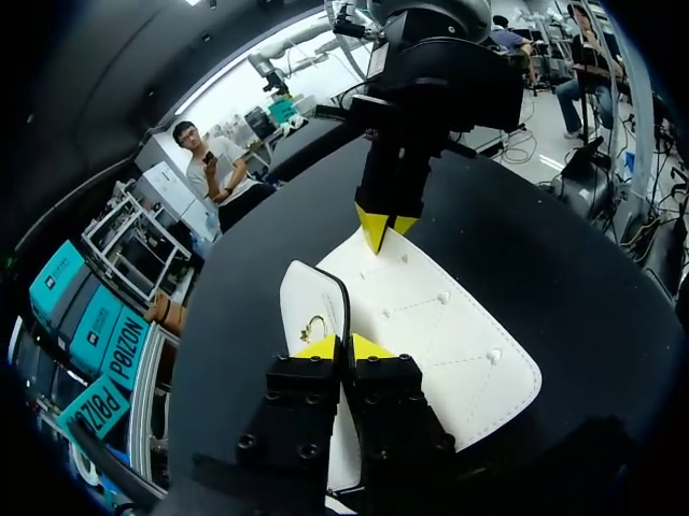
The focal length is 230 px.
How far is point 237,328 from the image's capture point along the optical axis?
31.0cm

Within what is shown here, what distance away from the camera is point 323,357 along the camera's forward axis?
9.4cm

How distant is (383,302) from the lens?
15.0cm

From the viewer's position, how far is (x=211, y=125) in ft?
12.546

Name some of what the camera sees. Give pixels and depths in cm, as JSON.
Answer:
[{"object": "bag", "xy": [441, 332], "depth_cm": 10.7}]

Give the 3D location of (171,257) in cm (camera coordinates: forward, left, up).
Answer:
(283.0, 270.1, -2.9)

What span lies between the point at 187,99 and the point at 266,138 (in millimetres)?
2201

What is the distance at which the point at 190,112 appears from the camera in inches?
136.49

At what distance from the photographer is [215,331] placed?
338mm

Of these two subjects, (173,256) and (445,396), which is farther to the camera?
(173,256)

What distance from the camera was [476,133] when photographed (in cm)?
134.8

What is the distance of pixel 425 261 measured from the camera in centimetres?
13.9

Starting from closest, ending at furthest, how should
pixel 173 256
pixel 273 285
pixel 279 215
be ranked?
pixel 273 285, pixel 279 215, pixel 173 256

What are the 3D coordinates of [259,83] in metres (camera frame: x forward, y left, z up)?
(3.506, 1.754, 3.598)

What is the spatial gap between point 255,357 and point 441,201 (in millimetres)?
302

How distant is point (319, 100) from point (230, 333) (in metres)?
4.765

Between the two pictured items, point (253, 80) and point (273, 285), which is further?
point (253, 80)

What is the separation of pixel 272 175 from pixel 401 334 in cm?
103.2
